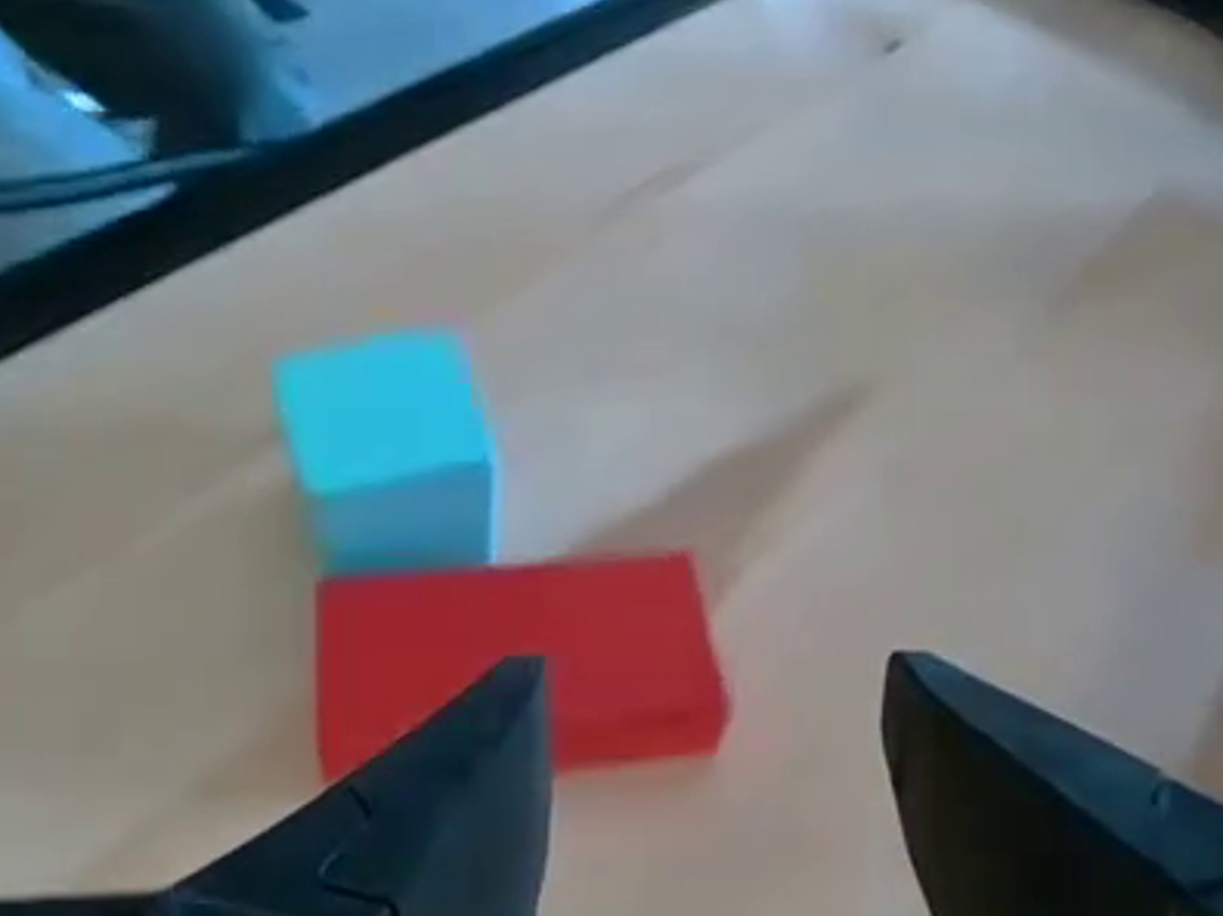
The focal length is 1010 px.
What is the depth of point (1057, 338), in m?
0.235
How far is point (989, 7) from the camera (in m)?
0.331
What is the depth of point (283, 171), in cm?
23.5
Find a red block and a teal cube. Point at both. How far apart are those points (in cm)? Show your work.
Red block: at (416, 629), depth ≈ 15.3 cm
Teal cube: at (376, 397), depth ≈ 15.7 cm
Difference across the image ≈ 3.6 cm
Depth difference = 15.7 - 15.3 = 0.4 cm
Total distance = √(difference across the image² + depth difference²) = √(3.6² + 0.4²) = 3.6 cm
